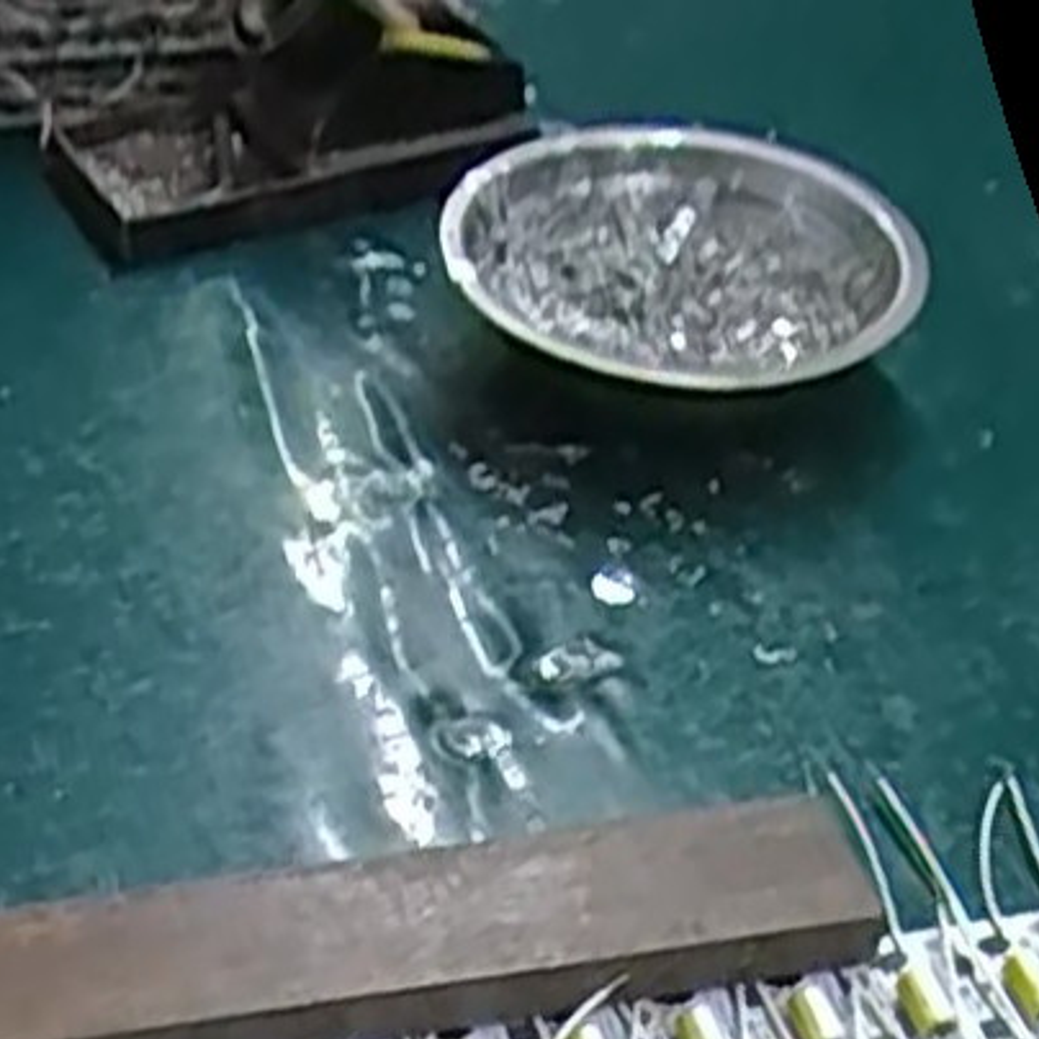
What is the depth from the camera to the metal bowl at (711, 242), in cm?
46.8
